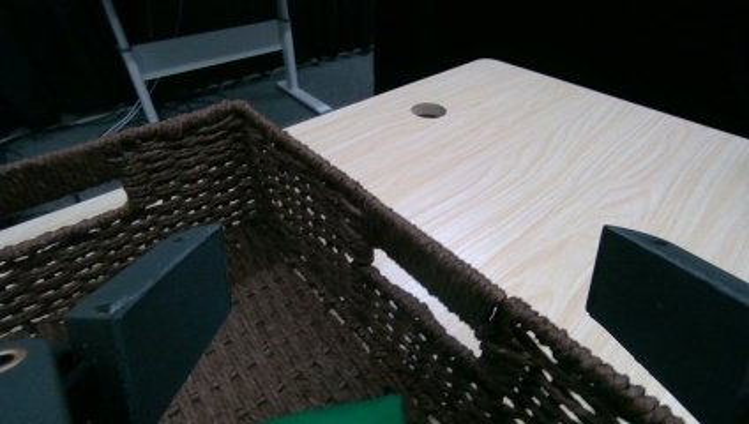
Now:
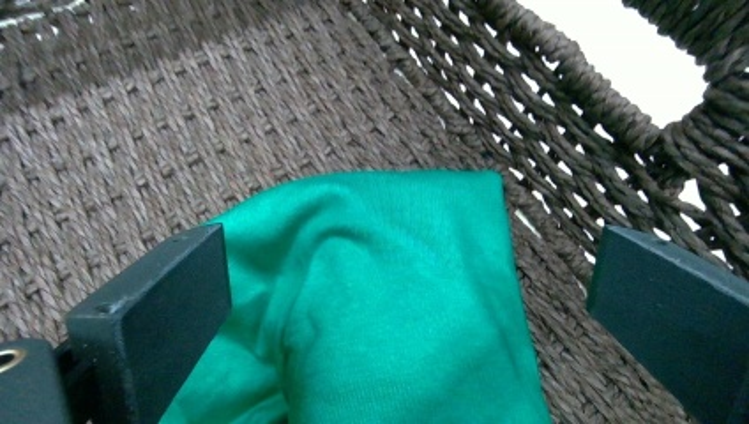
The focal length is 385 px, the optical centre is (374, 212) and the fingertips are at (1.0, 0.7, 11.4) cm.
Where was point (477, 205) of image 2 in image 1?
out of view
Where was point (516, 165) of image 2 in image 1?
[419, 379]
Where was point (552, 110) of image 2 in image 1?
[426, 345]
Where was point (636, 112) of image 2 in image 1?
[462, 349]
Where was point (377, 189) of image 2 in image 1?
out of view
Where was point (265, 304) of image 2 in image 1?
out of view
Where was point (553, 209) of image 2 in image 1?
[452, 413]
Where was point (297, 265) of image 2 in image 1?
out of view
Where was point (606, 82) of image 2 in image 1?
[443, 330]
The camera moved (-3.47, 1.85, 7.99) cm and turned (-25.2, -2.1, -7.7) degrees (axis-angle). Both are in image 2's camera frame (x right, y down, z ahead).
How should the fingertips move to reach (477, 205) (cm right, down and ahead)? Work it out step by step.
Same point in image 1: out of view, so can't triangulate
Depth ≈ 13.5 cm
Right of the camera = (x - centre x) * depth / focal length = (477 - 374) * 13.5 / 385 = 3.6 cm
Down from the camera = (y - centre y) * depth / focal length = (205 - 212) * 13.5 / 385 = -0.2 cm
From the fingertips = (right, down, depth) - fingertips = (3.6, -0.2, 13.5) - (1.0, 0.7, 11.4) = (2.6, -0.9, 2.1) cm
Between the fingers? no
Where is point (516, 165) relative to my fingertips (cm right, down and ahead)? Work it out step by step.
Same point in image 1: (419, 379)
Lens distortion: small
With the camera's turn undone = (419, 379) rotated by (25.2, 2.1, 7.7) degrees = (419, 206)
Parallax in x = 419 - 516 = -97 px
Pixels from centre = 419 - 374 = 45 px
Depth = (focal length * move right - pixels from centre * move ahead) / parallax = (385 * (-3.47) - 45 * 7.99) / (-97) = (-1335.95 - 359.55) / (-97) = -1695.5 / (-97) = 17.5 cm
Right of the camera = (x - centre x) * depth / focal length = (516 - 374) * 17.5 / 385 = 6.5 cm
Down from the camera = (y - centre y) * depth / focal length = (165 - 212) * 17.5 / 385 = -2.1 cm
From the fingertips = (right, down, depth) - fingertips = (6.5, -2.1, 17.5) - (1.0, 0.7, 11.4) = (5.5, -2.8, 6.1) cm
Between the fingers? no
